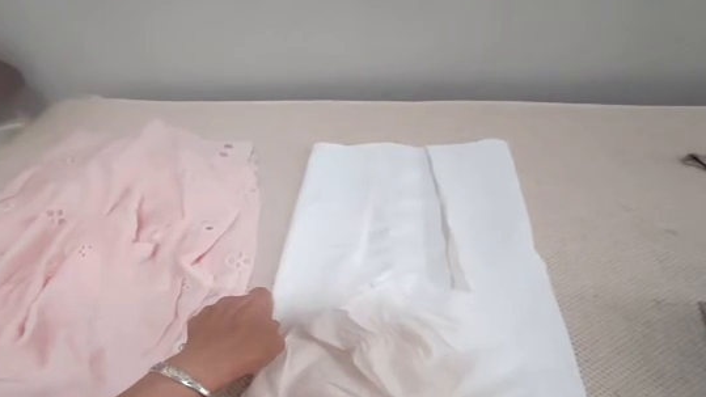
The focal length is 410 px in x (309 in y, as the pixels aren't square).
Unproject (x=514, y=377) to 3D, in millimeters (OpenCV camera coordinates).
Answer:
(138, 203, 357)

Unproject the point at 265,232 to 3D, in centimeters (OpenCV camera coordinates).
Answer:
(-10.7, 5.3, 51.0)

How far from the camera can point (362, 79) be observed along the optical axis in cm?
83.8

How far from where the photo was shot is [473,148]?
665 mm

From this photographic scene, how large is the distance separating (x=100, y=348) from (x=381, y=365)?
0.894 feet

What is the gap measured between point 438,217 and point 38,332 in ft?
1.58

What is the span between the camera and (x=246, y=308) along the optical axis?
0.32 meters

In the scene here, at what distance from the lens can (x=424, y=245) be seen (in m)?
0.51

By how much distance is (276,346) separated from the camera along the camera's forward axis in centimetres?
30.5

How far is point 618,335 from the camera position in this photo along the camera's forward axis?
0.43 metres

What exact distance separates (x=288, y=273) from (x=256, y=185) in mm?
201

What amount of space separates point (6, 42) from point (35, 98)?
0.13m

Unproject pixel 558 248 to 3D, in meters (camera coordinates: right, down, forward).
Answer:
(0.223, 0.082, 0.532)

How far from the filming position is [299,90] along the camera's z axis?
82.0 centimetres

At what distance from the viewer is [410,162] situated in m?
0.64

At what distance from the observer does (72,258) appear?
42.3cm
